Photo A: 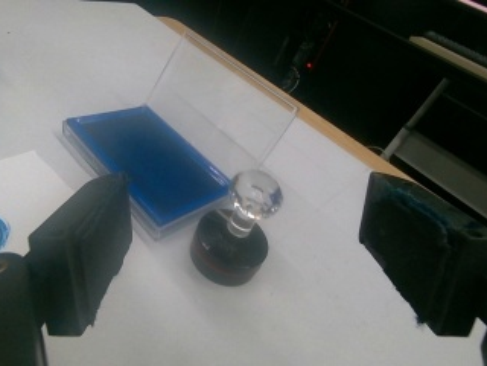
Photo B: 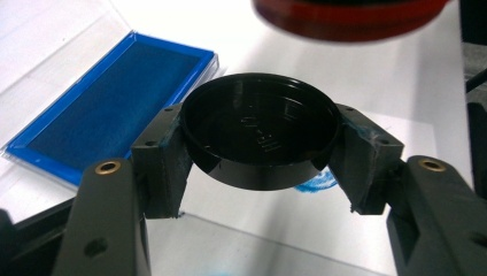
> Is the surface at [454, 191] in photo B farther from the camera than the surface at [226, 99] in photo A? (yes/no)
no
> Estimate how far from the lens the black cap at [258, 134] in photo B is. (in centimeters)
roughly 10.4 centimetres
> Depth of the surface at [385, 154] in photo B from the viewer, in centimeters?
roughly 7.3 centimetres
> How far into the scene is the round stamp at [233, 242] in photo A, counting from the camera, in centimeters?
roughly 22.2 centimetres
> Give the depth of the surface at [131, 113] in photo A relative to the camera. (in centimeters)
roughly 31.1 centimetres
